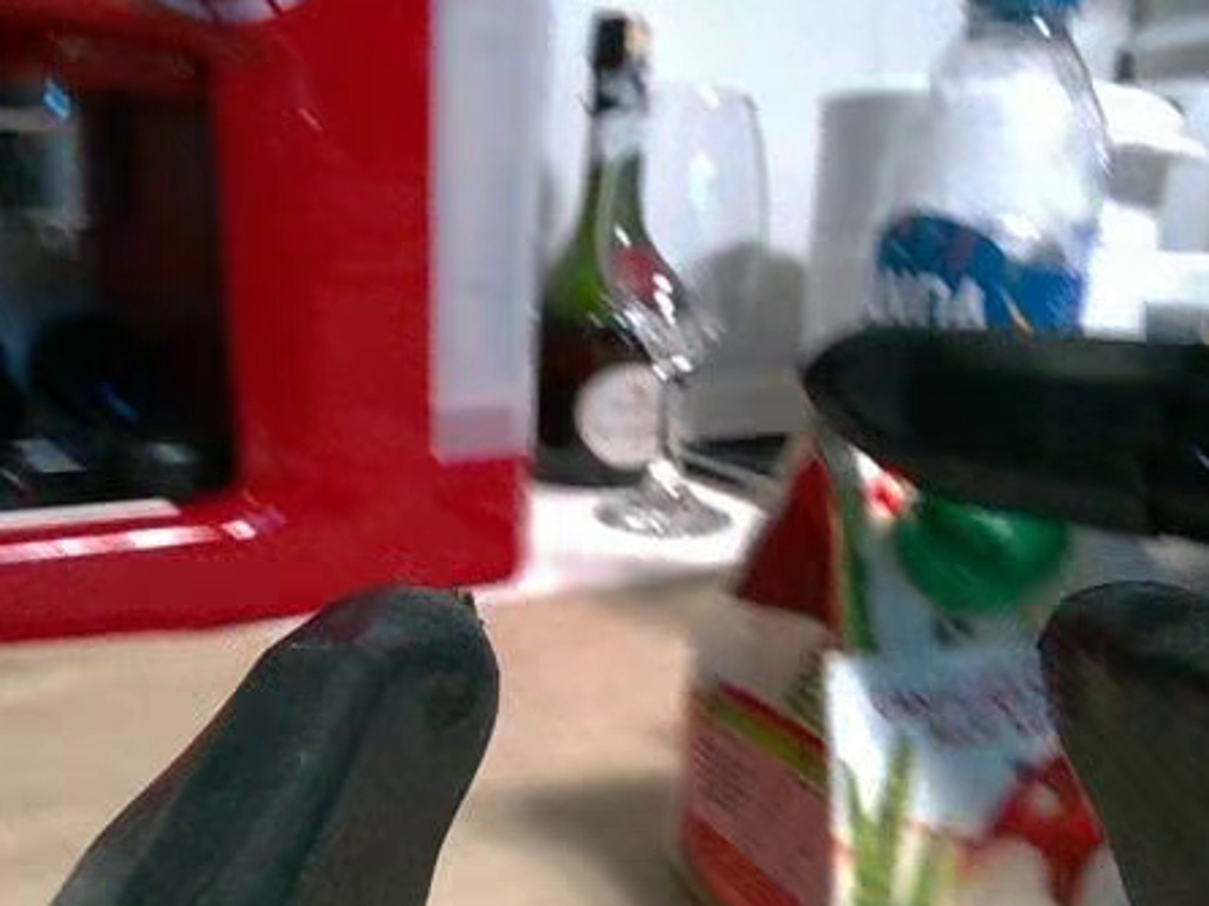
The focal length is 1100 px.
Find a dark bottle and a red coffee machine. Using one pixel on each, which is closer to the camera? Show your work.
Dark bottle: pixel (600, 389), depth: about 54.5 cm
Red coffee machine: pixel (264, 71), depth: about 33.2 cm
Compare the depths: 33.2 < 54.5
Answer: red coffee machine
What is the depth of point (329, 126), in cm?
34.5
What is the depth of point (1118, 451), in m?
0.166
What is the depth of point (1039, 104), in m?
0.288
